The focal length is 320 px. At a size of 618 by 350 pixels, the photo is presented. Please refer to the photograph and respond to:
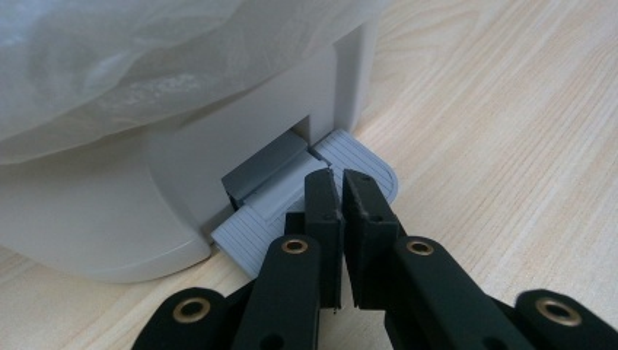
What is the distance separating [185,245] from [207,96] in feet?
0.201

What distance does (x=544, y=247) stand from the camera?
11.7cm

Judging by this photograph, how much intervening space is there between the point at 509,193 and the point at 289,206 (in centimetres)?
9.5

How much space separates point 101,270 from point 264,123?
6.3 centimetres

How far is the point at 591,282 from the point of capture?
0.108 m

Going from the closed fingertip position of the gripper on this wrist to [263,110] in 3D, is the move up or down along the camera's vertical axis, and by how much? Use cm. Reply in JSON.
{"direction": "up", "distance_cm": 2.7}

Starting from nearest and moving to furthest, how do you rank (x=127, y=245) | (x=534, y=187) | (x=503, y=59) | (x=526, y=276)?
(x=127, y=245), (x=526, y=276), (x=534, y=187), (x=503, y=59)

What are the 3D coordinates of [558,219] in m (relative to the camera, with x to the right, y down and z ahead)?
(0.098, 0.017, 0.123)

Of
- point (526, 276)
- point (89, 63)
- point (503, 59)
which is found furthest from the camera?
point (503, 59)

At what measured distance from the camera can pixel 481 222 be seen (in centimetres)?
12.5

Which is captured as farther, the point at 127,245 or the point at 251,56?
the point at 127,245

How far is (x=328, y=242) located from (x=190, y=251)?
0.053 m

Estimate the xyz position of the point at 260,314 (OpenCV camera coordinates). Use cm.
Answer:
(-0.8, 2.2, 4.9)

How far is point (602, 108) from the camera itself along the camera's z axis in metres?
0.157

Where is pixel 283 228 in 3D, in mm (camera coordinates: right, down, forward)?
(-8, 16, 98)

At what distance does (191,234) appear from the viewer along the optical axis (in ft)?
0.326

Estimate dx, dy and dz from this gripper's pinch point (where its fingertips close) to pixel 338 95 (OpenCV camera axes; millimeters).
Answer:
(2, -39, 10)

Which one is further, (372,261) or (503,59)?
(503,59)

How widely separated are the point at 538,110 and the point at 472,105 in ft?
0.104

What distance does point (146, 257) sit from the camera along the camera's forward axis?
0.326 feet

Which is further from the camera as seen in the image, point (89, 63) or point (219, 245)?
point (219, 245)

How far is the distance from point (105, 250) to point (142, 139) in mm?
45

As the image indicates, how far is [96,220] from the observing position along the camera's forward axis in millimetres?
77

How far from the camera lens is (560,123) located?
0.153 m

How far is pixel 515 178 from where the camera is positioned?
0.446 ft

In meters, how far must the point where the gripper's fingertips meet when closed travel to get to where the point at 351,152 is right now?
0.018

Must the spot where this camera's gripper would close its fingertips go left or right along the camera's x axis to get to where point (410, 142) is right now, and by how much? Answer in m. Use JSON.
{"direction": "right", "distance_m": 0.039}
